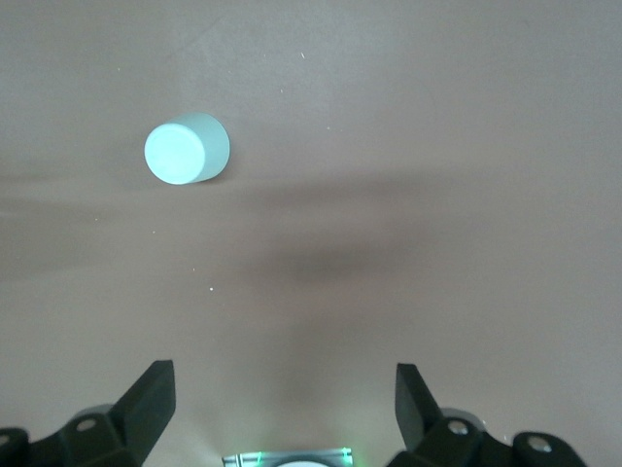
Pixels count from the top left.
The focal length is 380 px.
How far from point [289, 367] is point [144, 136], in meters? Just the number.

0.347

please estimate depth for point [114, 124]
I need it in meters. Just the number.

0.416

Need depth of point [498, 306] from the camera. I need it in meters. Just the number.

0.493

Is point [289, 367] farther from the camera than point [206, 177], or is it the other way around?

point [289, 367]

How far away from the viewer does point [144, 136] sit, in meters? Just the number.

0.421

